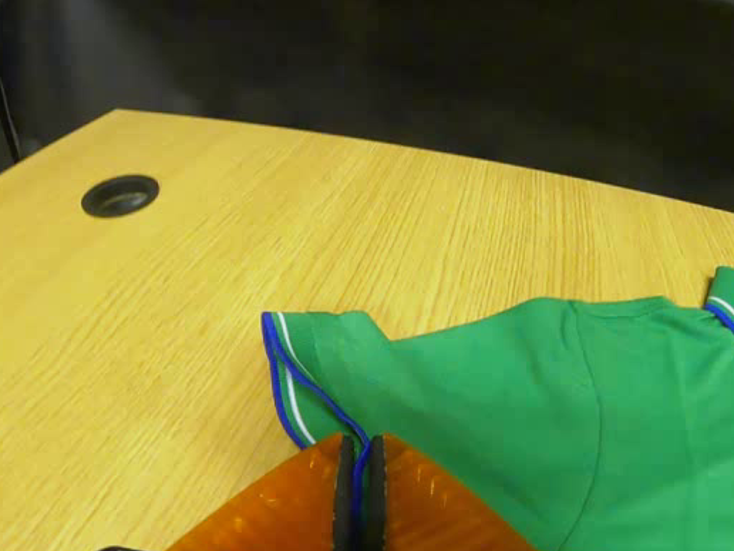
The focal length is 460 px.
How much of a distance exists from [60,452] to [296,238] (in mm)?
174

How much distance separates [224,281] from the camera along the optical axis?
22.1 centimetres

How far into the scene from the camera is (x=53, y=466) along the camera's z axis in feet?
0.42

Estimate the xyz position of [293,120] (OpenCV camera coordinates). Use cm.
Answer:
(-7.0, -16.3, 39.8)

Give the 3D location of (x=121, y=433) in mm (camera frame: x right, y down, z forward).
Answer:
(-94, 70, 147)

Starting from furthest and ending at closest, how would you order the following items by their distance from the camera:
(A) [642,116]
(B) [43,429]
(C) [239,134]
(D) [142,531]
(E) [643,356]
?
1. (C) [239,134]
2. (A) [642,116]
3. (E) [643,356]
4. (B) [43,429]
5. (D) [142,531]

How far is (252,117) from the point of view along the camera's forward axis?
1.344 feet

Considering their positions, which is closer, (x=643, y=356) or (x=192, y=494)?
(x=192, y=494)

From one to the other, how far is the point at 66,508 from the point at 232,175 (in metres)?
0.26

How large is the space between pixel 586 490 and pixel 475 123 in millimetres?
314

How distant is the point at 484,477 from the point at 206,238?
7.77 inches

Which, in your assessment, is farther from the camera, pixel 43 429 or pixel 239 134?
pixel 239 134

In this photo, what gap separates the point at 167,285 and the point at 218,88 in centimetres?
28.3

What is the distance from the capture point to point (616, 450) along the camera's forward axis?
13.4 centimetres

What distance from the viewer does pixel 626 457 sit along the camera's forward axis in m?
0.13

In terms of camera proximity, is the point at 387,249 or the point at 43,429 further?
the point at 387,249

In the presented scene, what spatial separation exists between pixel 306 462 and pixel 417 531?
0.135 ft

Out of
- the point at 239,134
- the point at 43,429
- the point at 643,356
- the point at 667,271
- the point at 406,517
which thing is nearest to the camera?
the point at 406,517

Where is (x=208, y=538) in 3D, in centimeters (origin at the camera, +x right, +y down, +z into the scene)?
(-3.1, 5.8, 7.1)

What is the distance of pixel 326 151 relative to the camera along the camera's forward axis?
0.34m

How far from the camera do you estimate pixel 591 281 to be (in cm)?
23.2

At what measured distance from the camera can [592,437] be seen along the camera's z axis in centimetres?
14.1

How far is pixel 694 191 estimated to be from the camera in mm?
310
